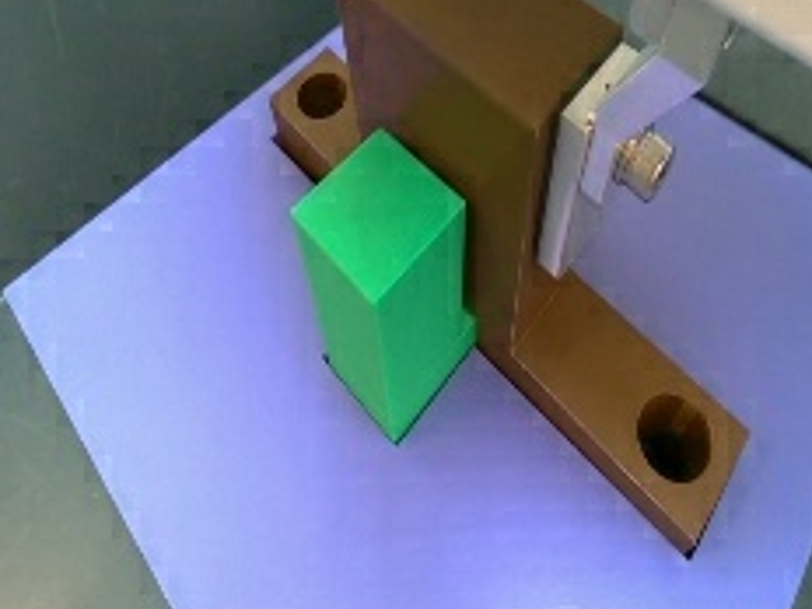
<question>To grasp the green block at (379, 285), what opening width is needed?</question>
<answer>6.1 cm</answer>
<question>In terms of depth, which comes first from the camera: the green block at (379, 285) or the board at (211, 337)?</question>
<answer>the green block</answer>
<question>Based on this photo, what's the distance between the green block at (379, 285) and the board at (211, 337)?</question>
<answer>8.3 cm</answer>
